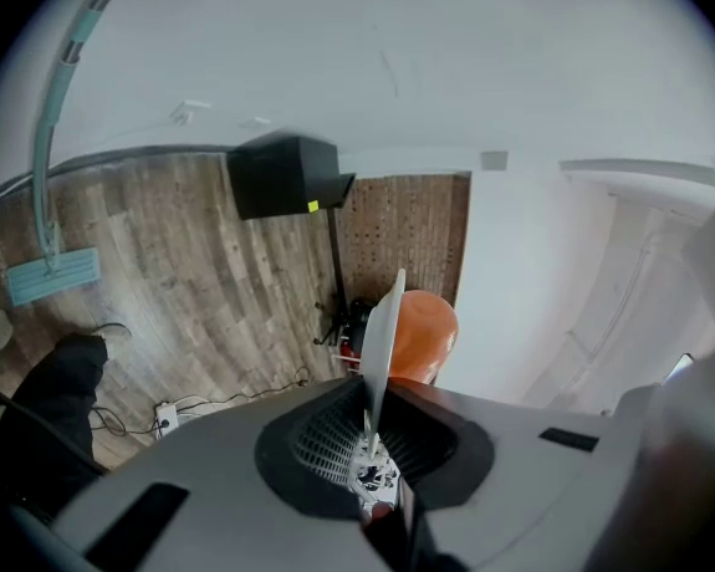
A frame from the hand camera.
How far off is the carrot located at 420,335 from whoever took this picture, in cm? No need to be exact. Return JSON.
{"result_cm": 11}

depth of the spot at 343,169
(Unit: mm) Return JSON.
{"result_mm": 1533}

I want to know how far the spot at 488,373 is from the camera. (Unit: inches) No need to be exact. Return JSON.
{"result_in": 87}

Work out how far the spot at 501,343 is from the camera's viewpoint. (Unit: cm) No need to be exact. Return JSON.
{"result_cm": 193}

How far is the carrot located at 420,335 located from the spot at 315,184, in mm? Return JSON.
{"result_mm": 932}

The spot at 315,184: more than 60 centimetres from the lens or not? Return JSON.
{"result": true}

